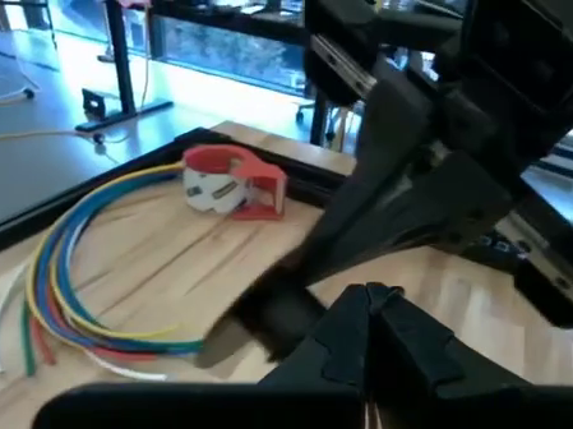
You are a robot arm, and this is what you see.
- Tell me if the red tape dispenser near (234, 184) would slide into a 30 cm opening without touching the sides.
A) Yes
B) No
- A
